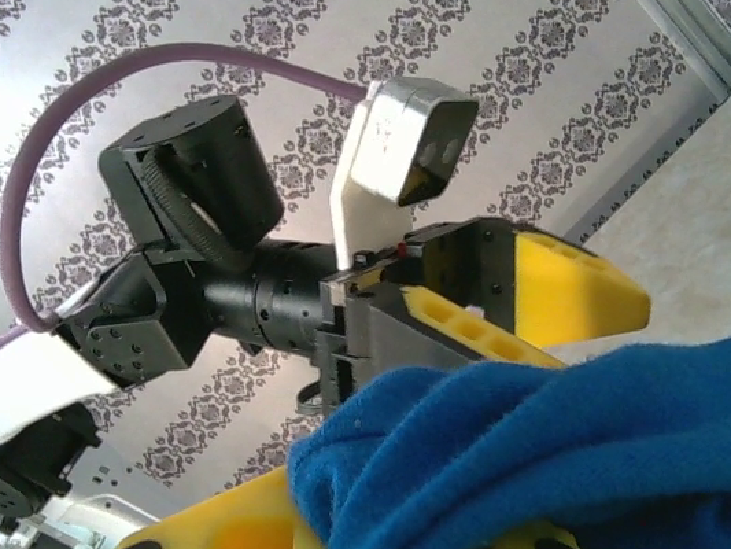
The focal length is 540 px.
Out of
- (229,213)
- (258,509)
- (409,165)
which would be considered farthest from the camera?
(229,213)

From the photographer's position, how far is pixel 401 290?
181 millimetres

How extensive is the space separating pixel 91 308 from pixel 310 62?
49.5 cm

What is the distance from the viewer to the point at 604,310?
0.23m

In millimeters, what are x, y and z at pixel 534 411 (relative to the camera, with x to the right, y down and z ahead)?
(23, 19, 75)

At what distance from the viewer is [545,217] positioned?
2.553ft

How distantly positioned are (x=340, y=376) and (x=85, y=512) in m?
0.38

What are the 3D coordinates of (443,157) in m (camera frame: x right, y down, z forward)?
(0.031, -0.046, 0.215)

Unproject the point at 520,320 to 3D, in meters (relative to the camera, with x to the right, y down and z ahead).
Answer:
(0.073, 0.022, 0.259)

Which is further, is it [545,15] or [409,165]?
[545,15]

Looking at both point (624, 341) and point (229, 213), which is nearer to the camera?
point (229, 213)

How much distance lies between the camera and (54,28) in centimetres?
63.4

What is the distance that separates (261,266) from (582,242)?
641 millimetres

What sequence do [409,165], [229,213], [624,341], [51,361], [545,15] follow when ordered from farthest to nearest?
[545,15]
[624,341]
[51,361]
[229,213]
[409,165]

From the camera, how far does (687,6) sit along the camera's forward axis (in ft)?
2.25

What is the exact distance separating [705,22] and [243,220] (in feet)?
2.35

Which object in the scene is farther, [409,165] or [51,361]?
[51,361]

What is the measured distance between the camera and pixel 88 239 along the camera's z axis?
71.8 cm

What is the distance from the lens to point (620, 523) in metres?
0.08

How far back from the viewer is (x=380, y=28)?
0.68 m

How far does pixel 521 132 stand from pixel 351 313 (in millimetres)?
635

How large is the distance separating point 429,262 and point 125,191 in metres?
0.14

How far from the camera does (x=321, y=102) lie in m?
0.70
